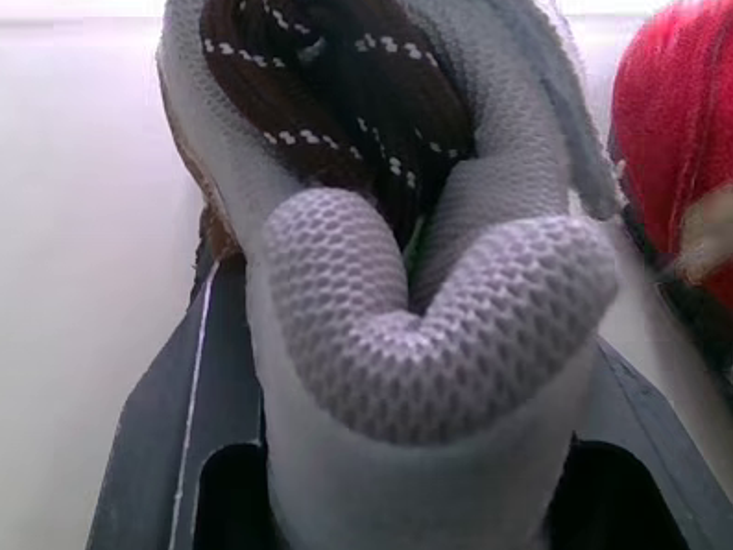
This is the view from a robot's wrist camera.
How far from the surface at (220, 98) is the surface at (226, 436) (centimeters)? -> 3.1 cm
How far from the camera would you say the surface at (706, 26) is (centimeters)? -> 11.1 cm
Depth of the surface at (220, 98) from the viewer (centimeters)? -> 6.6 cm
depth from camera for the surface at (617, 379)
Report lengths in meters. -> 0.072 m
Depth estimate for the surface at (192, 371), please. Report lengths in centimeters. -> 6.6 cm
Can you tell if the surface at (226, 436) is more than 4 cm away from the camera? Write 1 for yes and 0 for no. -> 1
